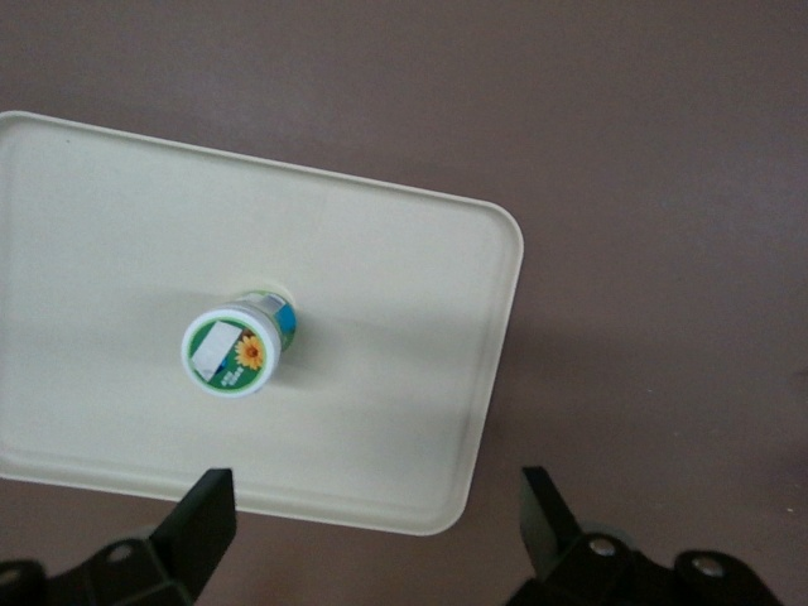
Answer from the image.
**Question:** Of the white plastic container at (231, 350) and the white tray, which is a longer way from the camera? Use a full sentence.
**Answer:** Of the pair the white plastic container at (231, 350) and the white tray, the one farther out is the white tray.

